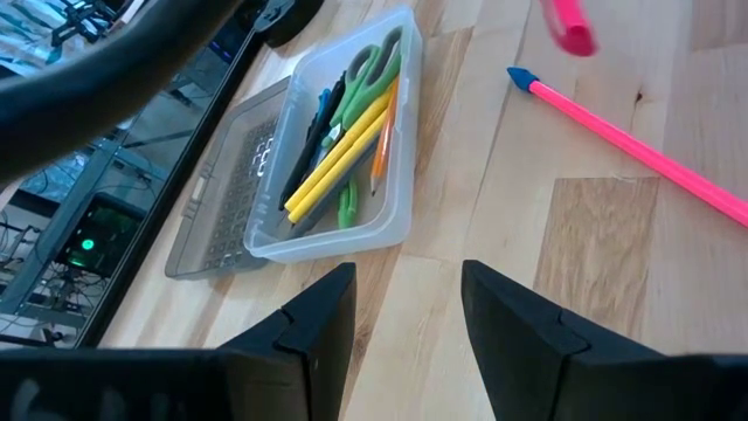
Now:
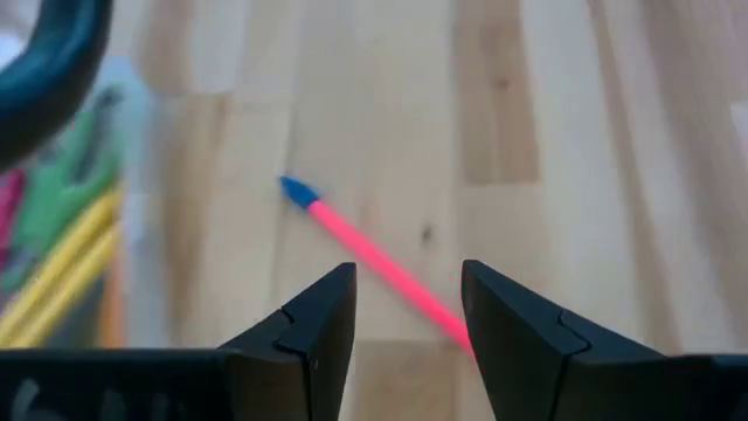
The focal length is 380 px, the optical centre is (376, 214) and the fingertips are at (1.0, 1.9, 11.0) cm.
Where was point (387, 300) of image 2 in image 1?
[594, 149]
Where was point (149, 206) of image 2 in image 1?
[412, 87]
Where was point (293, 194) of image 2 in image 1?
[517, 80]
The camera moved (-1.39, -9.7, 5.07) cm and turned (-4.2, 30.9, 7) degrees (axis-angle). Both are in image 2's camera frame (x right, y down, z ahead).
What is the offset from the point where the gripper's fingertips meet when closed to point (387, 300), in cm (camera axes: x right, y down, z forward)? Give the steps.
Same point in image 1: (594, 149)
Lens distortion: small
With the camera's turn undone = (594, 149) rotated by (4.2, -30.9, -7) degrees = (361, 118)
Disparity in y = 118 - 300 = -182 px
Pixels from centre = 118 - 214 = -96 px
Depth = (focal length × move down - pixels from centre × move ahead) / disparity = (380 × (-9.7) - (-96) × 5.07) / (-182) = (-3686 - (-486.72)) / (-182) = -3199.28 / (-182) = 17.6 cm
Right of the camera = (x - centre x) × depth / focal length = (387 - 376) × 17.6 / 380 = 0.5 cm
Down from the camera = (y - centre y) × depth / focal length = (300 - 214) × 17.6 / 380 = 4.0 cm
From the fingertips = (right, down, depth) - fingertips = (0.5, 4.0, 17.6) - (1.0, 1.9, 11.0) = (-0.5, 2.1, 6.6) cm
Would closing now pinch that exact spot? no
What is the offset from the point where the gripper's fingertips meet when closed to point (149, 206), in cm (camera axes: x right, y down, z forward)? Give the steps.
Same point in image 1: (412, 87)
Lens distortion: small
With the camera's turn undone = (412, 87) rotated by (4.2, -30.9, -7) degrees = (172, 47)
Disparity in y = 47 - 206 = -159 px
Pixels from centre = 47 - 214 = -167 px
Depth = (focal length × move down - pixels from centre × move ahead) / disparity = (380 × (-9.7) - (-167) × 5.07) / (-159) = (-3686 - (-846.69)) / (-159) = -2839.31 / (-159) = 17.9 cm
Right of the camera = (x - centre x) × depth / focal length = (149 - 376) × 17.9 / 380 = -10.7 cm
Down from the camera = (y - centre y) × depth / focal length = (206 - 214) × 17.9 / 380 = -0.4 cm
From the fingertips = (right, down, depth) - fingertips = (-10.7, -0.4, 17.9) - (1.0, 1.9, 11.0) = (-11.7, -2.3, 6.9) cm
Would closing now pinch that exact spot? no
